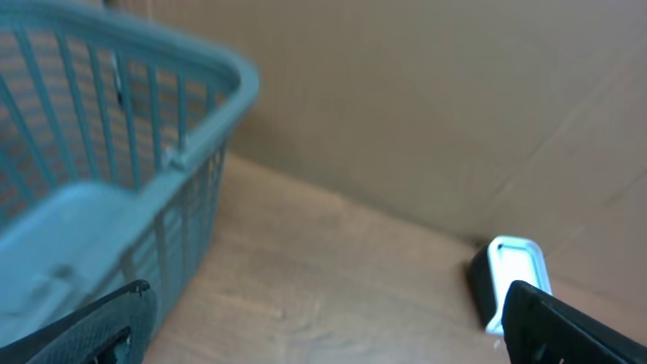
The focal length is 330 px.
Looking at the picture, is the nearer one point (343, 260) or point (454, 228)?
point (343, 260)

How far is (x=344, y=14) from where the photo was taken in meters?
0.457

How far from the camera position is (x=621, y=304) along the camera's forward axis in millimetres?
599

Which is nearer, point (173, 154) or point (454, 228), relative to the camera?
point (173, 154)

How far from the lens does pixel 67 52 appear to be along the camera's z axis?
0.357 m

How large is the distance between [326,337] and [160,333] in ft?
0.670

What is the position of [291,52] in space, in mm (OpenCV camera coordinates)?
(-53, -206, 515)

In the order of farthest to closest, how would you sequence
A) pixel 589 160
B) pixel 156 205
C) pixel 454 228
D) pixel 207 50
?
pixel 454 228 → pixel 589 160 → pixel 207 50 → pixel 156 205

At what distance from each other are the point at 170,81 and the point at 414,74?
324 mm

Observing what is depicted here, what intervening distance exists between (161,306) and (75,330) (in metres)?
0.309

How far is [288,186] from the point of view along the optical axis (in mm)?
618

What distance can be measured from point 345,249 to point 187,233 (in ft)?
0.942

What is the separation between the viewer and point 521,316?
86 millimetres

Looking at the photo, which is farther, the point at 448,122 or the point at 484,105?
the point at 448,122

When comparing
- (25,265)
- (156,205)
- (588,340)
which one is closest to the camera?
(588,340)

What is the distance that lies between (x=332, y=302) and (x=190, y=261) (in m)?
0.207

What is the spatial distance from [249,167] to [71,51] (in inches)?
12.79

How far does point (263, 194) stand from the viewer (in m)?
0.588

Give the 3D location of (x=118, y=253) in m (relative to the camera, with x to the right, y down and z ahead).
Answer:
(-0.107, 0.036, 0.168)

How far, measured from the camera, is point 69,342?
0.064m

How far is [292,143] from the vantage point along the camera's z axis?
619 millimetres

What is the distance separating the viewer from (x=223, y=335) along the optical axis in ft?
1.327

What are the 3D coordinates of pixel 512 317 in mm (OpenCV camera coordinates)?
(52, 38, 91)
